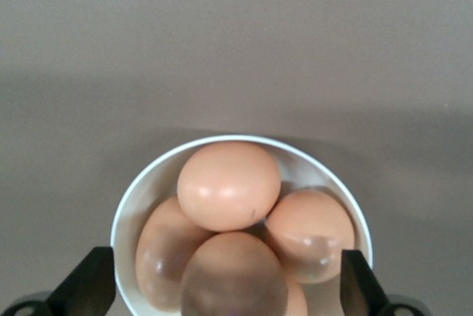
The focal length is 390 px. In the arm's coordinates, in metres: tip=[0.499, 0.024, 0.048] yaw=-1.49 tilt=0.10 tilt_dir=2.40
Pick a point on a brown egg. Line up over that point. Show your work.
Brown egg: pixel (235, 287)
Spot straight below the gripper: (231, 257)
Offset right in the image ≈ 0.004 m
Offset up in the image ≈ -0.001 m
Image right, in the arm's axes = (cos(yaw), sin(yaw)) = (cos(-1.49), sin(-1.49)) = (0.081, -0.997)
Image up, in the arm's axes = (-sin(yaw), cos(yaw)) = (0.997, 0.081)
Move = offset right * image right + offset up * image up = 0.004 * (0.081, -0.997) + (-0.001) * (0.997, 0.081) = (-0.001, -0.004) m
Goal = tip + move = (0.499, 0.024) + (-0.001, -0.004) = (0.498, 0.020) m
Distance to move = sqrt((-0.001)^2 + (-0.004)^2) = 0.004 m
Lined up before the move (within 0.02 m)? 0.004 < 0.02, so yes
